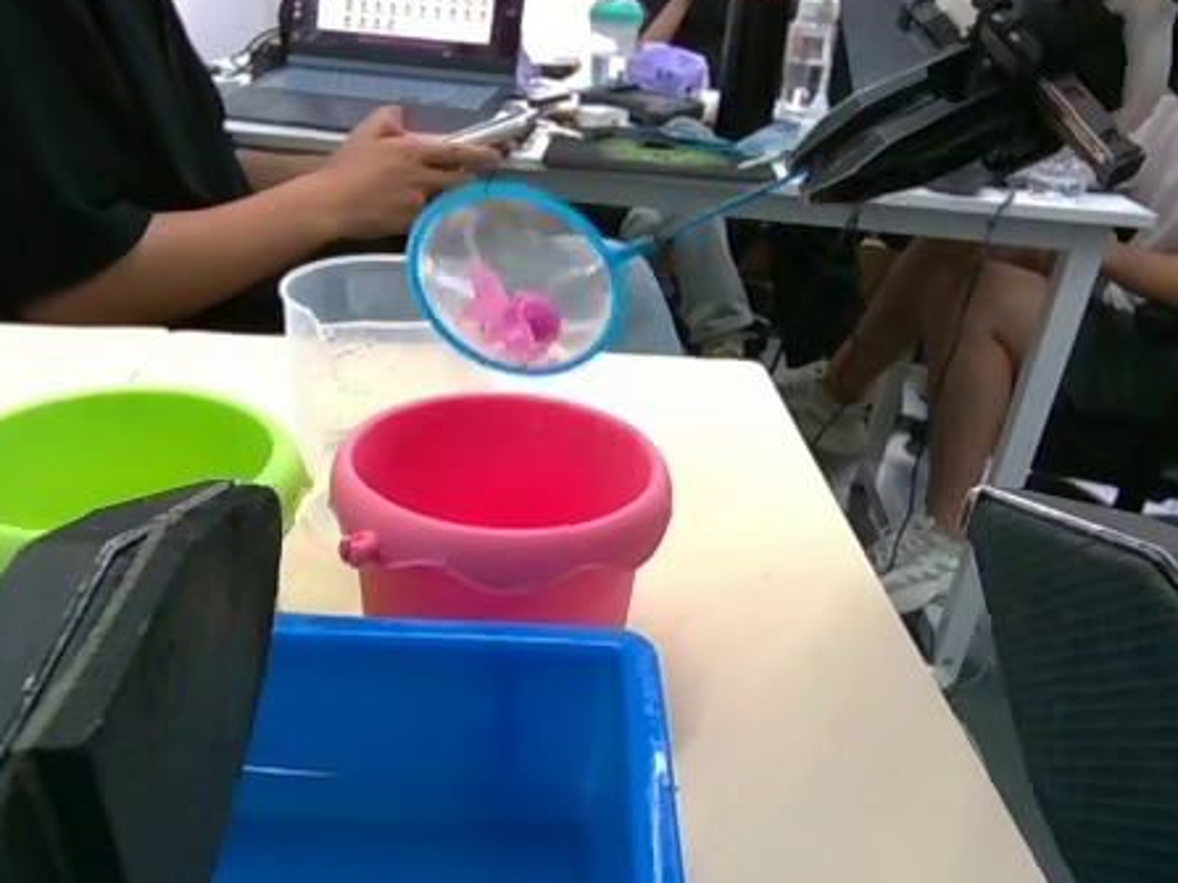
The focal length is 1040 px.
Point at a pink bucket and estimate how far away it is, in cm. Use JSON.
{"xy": [502, 494], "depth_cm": 39.8}
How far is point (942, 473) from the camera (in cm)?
143.2
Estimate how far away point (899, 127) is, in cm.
33.4
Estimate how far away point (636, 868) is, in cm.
21.9
